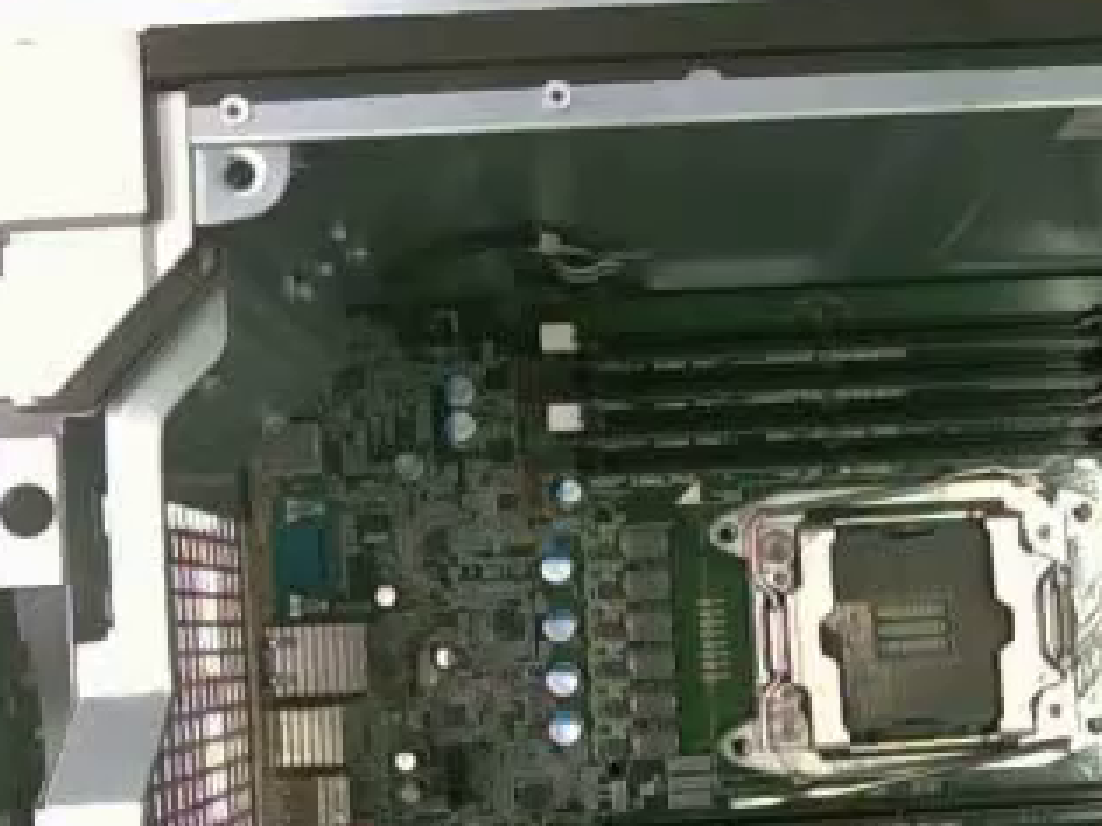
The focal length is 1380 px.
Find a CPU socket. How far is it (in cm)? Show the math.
Pixel: (911, 610)
Endpoints: (758, 634), (1069, 618)
Span in pixels = √((1069 − 758)² + (634 − 618)²) = 311 px
Real span ≈ 8.1 cm
Distance = focal length × real span ÷ span in pixels = 1380 × 8.1 ÷ 311 = 35.9 cm
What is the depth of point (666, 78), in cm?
21.4
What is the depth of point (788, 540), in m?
0.358
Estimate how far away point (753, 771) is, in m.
0.359
